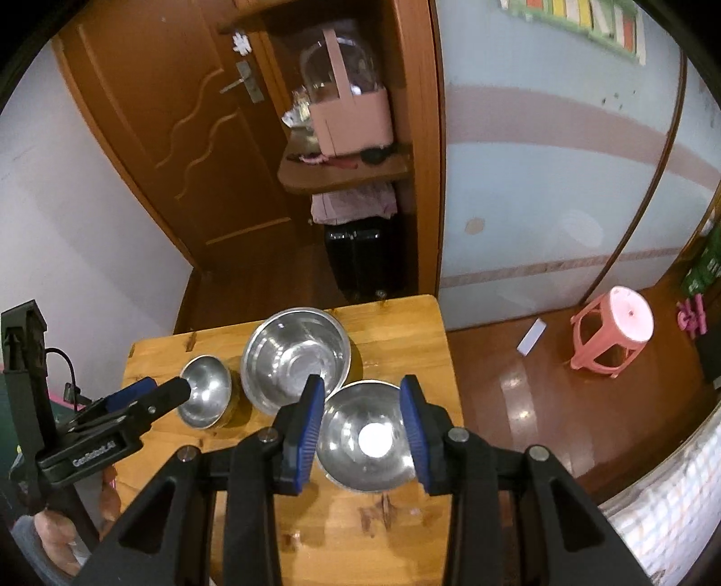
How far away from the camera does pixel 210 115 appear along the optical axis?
0.76 m

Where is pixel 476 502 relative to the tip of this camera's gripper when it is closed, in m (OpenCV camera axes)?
(0.027, 0.010, -0.078)

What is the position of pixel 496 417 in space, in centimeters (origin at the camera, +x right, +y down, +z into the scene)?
(49.3, 39.2, 87.0)

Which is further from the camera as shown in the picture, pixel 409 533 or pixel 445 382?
pixel 445 382

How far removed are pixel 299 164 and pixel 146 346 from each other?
0.56m

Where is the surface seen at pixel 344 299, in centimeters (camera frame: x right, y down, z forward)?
(-7.5, -4.7, 122.3)

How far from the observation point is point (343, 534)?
25.3 cm

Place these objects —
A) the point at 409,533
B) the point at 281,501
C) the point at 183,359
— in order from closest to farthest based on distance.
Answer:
the point at 409,533, the point at 281,501, the point at 183,359

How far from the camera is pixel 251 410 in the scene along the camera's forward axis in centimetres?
35.8

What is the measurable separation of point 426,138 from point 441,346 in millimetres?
338

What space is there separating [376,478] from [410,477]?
0.04 m

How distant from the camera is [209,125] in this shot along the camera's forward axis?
800 millimetres

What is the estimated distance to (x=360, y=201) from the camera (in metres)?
0.83

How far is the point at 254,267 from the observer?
4.745 ft

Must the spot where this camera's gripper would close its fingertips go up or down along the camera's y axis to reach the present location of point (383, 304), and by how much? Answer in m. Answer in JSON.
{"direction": "up", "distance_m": 0.046}

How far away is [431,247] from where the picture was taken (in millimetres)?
625

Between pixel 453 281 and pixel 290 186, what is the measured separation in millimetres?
524

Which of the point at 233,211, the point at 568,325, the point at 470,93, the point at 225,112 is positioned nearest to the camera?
the point at 470,93

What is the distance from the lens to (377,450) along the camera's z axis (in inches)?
10.97

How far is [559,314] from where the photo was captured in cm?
100.8

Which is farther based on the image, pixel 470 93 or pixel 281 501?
pixel 470 93

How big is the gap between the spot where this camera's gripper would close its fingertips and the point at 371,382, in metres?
0.16

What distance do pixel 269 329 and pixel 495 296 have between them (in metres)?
0.80

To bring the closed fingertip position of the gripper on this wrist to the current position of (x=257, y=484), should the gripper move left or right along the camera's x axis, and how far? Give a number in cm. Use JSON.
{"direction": "left", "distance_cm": 2.8}

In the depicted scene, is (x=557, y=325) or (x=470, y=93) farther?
(x=557, y=325)

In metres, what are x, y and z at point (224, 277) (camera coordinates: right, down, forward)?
(-0.807, -0.192, 1.466)

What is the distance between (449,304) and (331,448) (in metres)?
0.74
